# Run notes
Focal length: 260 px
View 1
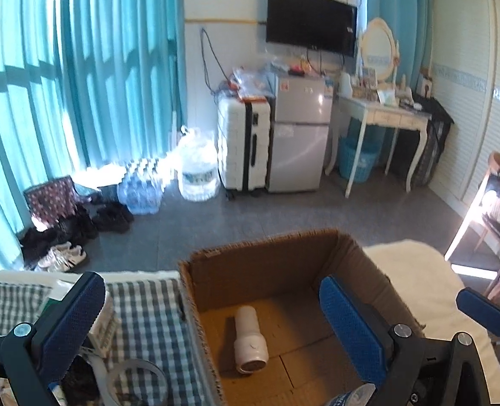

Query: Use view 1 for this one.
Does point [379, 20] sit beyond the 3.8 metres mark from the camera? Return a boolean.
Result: false
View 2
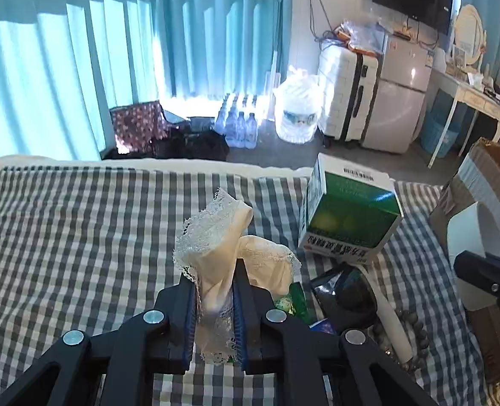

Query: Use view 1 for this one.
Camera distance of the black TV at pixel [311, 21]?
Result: approximately 1.51 metres
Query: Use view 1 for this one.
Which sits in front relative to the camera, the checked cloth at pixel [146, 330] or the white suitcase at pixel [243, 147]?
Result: the checked cloth
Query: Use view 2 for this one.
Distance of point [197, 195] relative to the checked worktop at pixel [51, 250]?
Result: approximately 0.20 metres
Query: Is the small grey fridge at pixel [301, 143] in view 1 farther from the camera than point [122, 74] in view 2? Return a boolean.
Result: true
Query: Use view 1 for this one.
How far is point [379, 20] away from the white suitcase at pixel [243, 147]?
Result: approximately 1.57 metres
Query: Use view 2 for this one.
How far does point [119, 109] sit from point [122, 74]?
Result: approximately 0.22 metres
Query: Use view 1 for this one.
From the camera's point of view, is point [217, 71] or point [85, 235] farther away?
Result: point [217, 71]
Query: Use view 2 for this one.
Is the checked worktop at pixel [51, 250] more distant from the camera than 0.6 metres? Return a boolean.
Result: false
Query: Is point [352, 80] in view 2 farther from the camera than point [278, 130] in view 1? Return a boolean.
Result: false
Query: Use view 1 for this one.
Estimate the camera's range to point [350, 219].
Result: approximately 1.68 metres
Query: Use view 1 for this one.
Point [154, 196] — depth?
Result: approximately 1.56 metres
